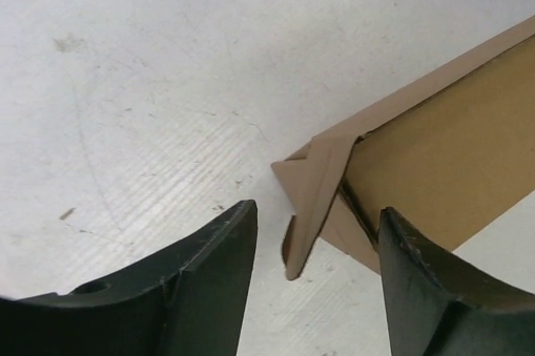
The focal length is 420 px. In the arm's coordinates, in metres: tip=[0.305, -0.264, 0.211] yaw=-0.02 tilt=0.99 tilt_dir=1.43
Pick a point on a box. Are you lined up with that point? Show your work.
Box: pixel (464, 141)
Spot straight below the gripper: (281, 209)
Gap right in the image: about 0.073 m
Gap up in the image: about 0.034 m
Image right, in the arm's axes = (cos(yaw), sin(yaw)) = (cos(-0.02), sin(-0.02)) = (1.000, -0.020)
Image up, in the arm's axes = (-sin(yaw), cos(yaw)) = (0.020, 1.000)
Move = gap right * image right + gap up * image up = 0.073 * (1.000, -0.020) + 0.034 * (0.020, 1.000) = (0.074, 0.033) m
Target = tip + move = (0.305, -0.264) + (0.074, 0.033) = (0.379, -0.231) m
Length of the move = sqrt(0.074^2 + 0.033^2) = 0.081 m
Lined up (within 0.02 m)? 0.081 >= 0.02, so no
